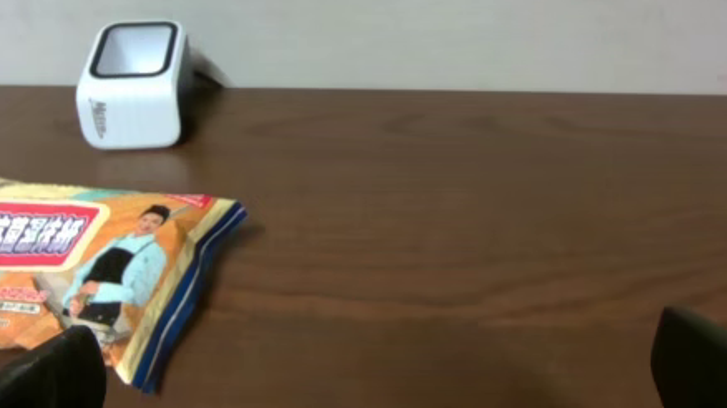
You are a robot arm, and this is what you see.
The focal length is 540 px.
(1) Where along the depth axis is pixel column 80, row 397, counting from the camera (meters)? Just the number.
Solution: 0.084
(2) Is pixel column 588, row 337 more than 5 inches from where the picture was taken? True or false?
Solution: true
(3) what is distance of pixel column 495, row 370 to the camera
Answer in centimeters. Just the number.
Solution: 29.7
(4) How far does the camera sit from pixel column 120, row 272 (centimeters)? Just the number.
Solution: 29.5
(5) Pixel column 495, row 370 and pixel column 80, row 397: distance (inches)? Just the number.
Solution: 9.8
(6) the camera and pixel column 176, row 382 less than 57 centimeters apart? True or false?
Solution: true
